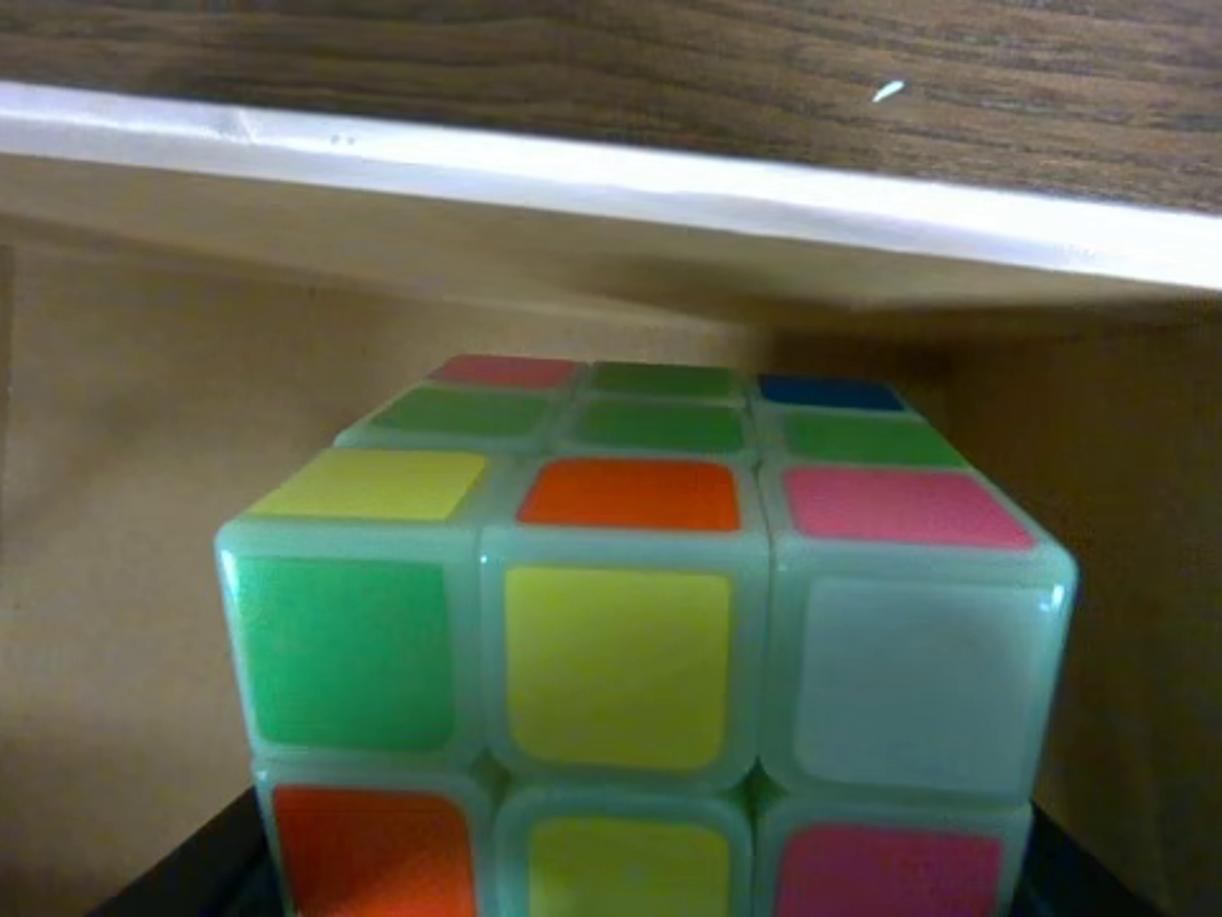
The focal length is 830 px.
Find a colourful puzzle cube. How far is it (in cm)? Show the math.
Pixel: (614, 852)
Opposite edges: (497, 850), (749, 850)
Span in pixels = 749 - 497 = 252 px
True span ≈ 1.9 cm
Distance from the camera = focal length · true span / span in pixels = 830 · 1.9 / 252 = 6.3 cm
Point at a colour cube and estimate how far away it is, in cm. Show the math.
Pixel: (660, 589)
Opposite edges: (232, 635), (1062, 635)
Span in pixels = 1062 - 232 = 830 px
True span ≈ 5.6 cm
Distance from the camera = focal length · true span / span in pixels = 830 · 5.6 / 830 = 5.6 cm
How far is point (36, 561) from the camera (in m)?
0.168
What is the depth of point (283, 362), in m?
0.159
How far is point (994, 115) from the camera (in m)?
0.146
